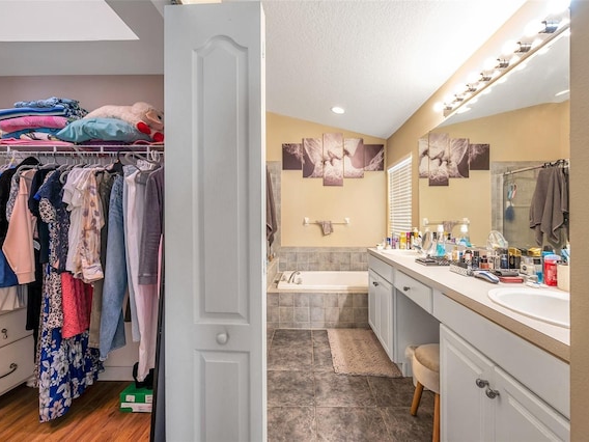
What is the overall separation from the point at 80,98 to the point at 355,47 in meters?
2.15

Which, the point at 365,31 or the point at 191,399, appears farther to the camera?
the point at 365,31

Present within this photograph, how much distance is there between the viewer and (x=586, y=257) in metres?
0.49

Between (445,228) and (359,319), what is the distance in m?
1.40

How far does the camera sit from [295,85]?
263 cm

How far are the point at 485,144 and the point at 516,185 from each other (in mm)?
406

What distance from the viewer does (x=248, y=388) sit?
980 millimetres

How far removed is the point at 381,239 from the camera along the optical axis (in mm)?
3722

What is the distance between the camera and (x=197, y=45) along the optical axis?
38.5 inches

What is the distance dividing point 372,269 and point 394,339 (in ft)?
2.44

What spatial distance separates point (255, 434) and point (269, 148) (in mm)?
3380

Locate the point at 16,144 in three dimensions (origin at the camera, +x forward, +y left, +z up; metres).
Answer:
(1.66, 1.77, 0.49)

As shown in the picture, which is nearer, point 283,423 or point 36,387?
point 283,423

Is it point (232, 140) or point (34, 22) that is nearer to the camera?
point (232, 140)

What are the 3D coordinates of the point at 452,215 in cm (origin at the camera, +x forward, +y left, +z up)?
(201, -134, 5)

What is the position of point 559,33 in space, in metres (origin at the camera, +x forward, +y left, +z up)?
(1.08, -1.23, 0.87)

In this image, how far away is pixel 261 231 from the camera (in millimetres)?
977

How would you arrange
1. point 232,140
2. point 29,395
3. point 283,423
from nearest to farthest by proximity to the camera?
point 232,140 < point 283,423 < point 29,395

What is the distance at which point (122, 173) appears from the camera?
1485 millimetres

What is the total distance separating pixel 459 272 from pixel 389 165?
2440mm

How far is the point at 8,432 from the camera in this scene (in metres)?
1.52

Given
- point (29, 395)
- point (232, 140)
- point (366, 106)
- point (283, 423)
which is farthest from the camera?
point (366, 106)

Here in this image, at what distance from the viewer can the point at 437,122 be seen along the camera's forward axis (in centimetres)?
219
